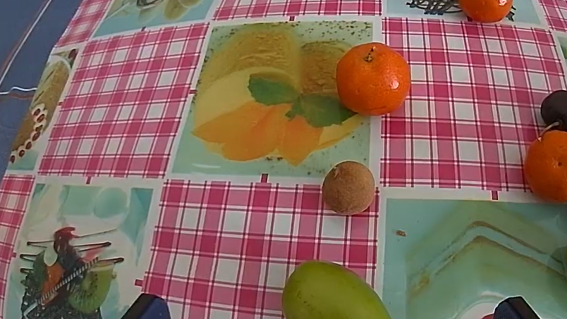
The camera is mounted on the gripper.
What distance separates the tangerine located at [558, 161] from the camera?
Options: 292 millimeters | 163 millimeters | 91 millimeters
163 millimeters
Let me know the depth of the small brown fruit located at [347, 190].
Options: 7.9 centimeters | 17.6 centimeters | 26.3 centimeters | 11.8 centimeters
17.6 centimeters
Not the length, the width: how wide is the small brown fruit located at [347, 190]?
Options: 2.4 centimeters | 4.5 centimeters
2.4 centimeters
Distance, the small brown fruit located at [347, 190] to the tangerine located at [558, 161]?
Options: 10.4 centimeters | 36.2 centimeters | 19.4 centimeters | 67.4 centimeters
10.4 centimeters
